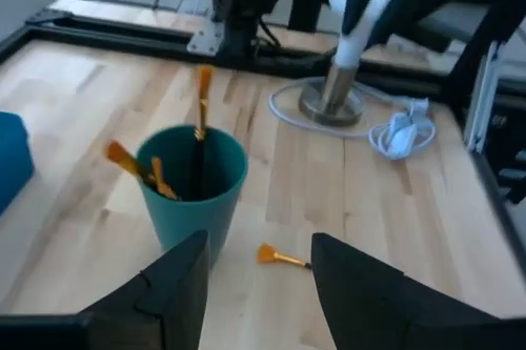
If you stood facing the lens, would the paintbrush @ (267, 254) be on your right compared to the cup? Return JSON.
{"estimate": "no"}
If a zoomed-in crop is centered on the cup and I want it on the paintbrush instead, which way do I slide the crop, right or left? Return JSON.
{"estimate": "right"}
